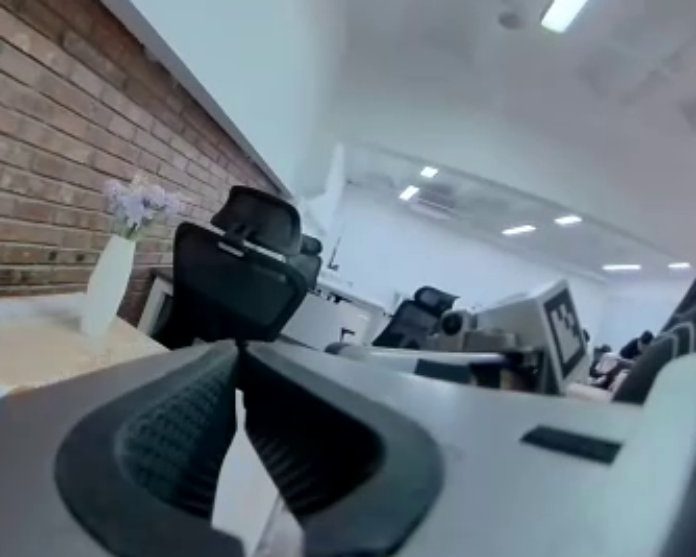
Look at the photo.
Pixel (x=488, y=286) or the white vase at (x=109, y=278), farther from camera?
pixel (x=488, y=286)
Pixel (x=123, y=86) vs pixel (x=490, y=117), which is nearer the lens?
pixel (x=123, y=86)
what is distance between the white vase at (x=109, y=278) and pixel (x=123, y=86)
(in centimetres) Leave out the unit.
56.2
From the camera, how far is pixel (x=48, y=253)? (in centimetres) Leave out the unit.
59.0
What's the distance between pixel (x=234, y=119) and pixel (x=488, y=286)? (in centimetres) Leave out the unit.
544.8
Identify the one closer to the camera: pixel (x=496, y=263) or pixel (x=234, y=119).
pixel (x=234, y=119)
